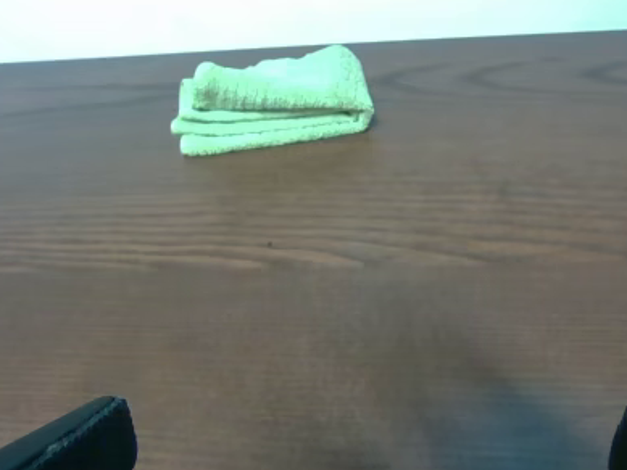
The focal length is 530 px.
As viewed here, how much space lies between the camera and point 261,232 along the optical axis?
359 millimetres

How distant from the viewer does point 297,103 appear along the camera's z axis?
42.7 cm

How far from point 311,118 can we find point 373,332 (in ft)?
0.712

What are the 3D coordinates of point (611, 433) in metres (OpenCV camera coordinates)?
(0.134, 0.089, 0.219)

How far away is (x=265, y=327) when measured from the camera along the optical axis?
0.975 feet

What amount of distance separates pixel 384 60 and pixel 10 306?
403 millimetres

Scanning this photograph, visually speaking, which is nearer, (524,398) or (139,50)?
(524,398)

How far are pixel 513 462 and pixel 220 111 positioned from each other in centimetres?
33.7

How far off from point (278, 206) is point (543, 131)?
0.223 m

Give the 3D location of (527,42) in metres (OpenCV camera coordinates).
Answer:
(0.229, -0.206, 0.540)

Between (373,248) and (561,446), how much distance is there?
0.521 feet

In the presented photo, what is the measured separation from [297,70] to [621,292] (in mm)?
315

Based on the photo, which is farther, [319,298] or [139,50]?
[139,50]

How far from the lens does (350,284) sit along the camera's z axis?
0.312 metres

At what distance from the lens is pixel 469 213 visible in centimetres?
34.6

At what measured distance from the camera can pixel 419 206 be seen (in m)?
0.357

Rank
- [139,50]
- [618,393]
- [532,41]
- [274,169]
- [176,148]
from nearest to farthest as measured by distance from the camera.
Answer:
[618,393], [274,169], [176,148], [532,41], [139,50]

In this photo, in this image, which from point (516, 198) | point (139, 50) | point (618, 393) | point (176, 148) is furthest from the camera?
point (139, 50)

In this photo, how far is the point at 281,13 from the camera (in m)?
0.610

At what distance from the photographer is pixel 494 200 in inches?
13.87

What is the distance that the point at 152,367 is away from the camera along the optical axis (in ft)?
0.944

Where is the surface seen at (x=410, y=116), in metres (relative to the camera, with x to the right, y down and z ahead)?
(0.085, -0.103, 0.453)

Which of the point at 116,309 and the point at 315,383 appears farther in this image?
the point at 116,309
